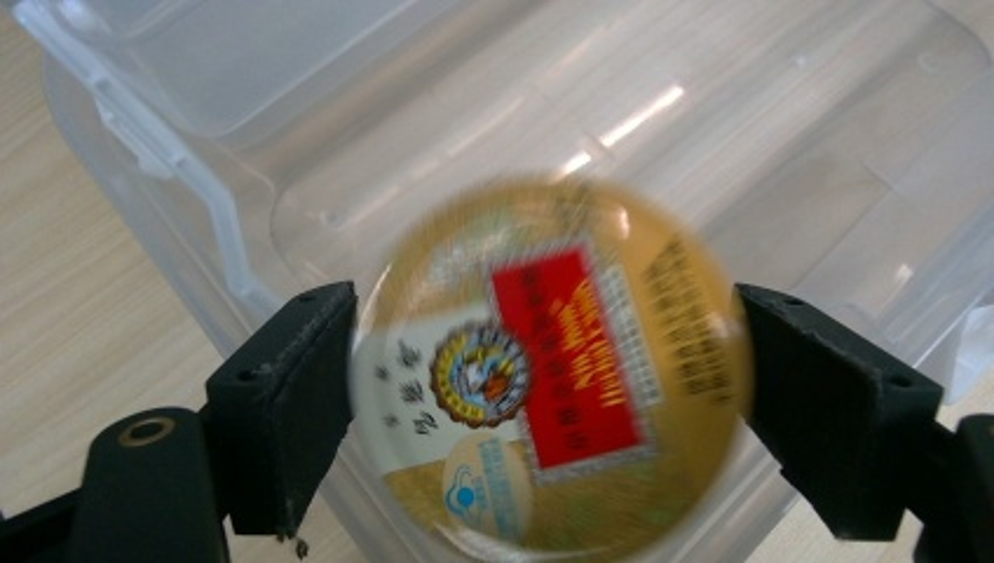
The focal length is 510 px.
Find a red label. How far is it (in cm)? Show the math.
Position in the image: (577, 409)
Endpoints: (539, 259), (591, 456)
Size in the image = √((591 − 539)² + (456 − 259)²) = 204 px
True size ≈ 3.2 cm
Distance from the camera = focal length × true size ÷ size in the image = 510 × 3.2 ÷ 204 = 8.0 cm
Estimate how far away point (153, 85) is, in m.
0.237
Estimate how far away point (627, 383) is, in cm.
7.9
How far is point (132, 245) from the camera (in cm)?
21.8
